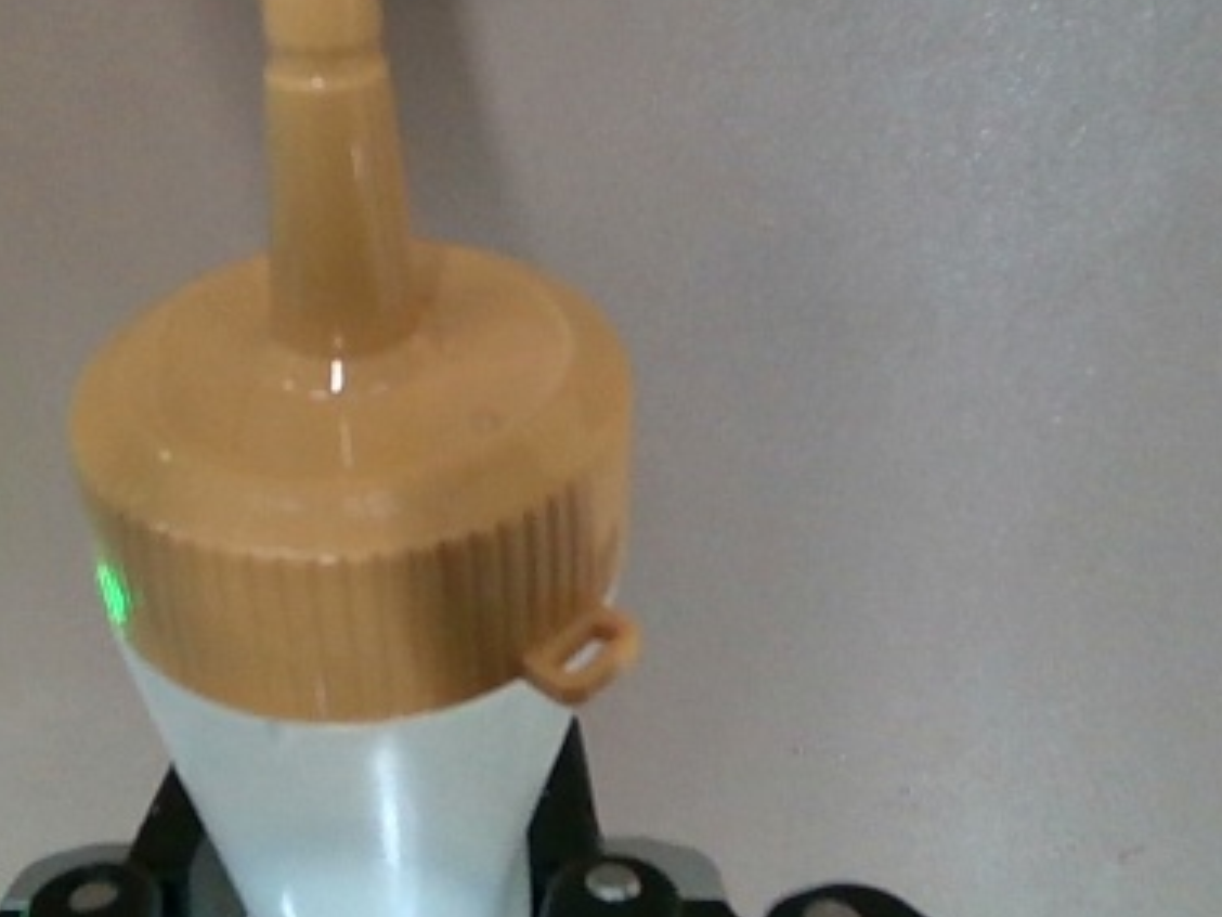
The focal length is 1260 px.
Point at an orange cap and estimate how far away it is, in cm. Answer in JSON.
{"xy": [349, 450], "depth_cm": 10.5}
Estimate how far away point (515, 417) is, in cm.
10.7
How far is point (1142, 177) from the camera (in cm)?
30.6
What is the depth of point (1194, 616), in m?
0.376
